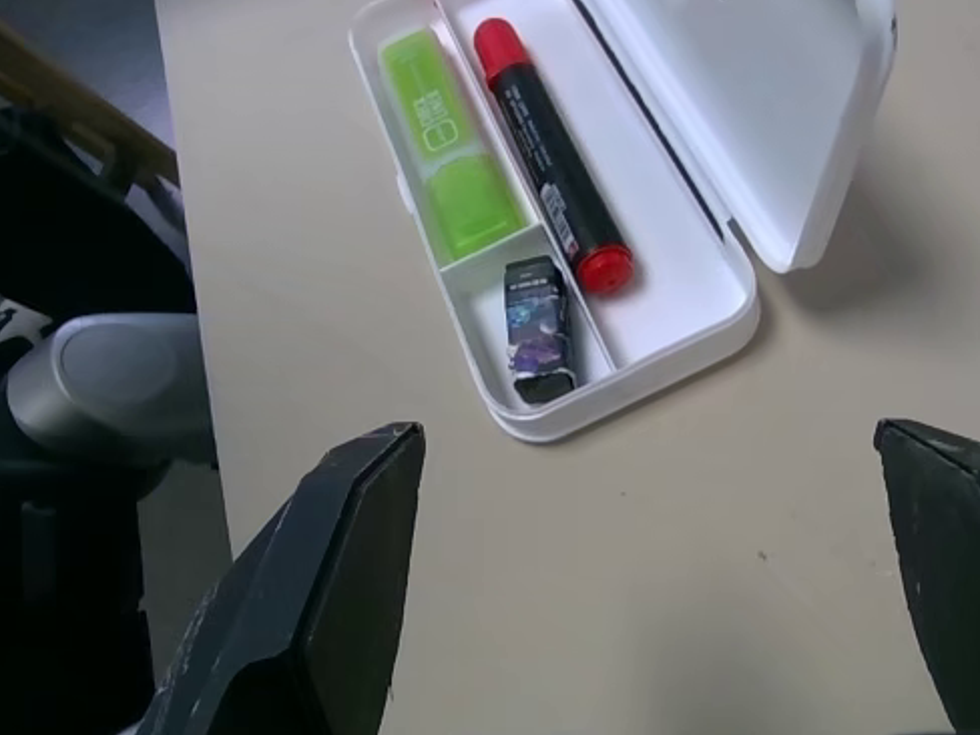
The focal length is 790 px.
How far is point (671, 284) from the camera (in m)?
0.24
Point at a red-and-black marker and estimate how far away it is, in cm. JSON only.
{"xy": [577, 213], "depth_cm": 24.0}
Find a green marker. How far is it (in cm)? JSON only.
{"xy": [474, 209], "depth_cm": 25.4}
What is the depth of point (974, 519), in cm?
9.4
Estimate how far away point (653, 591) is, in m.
0.21
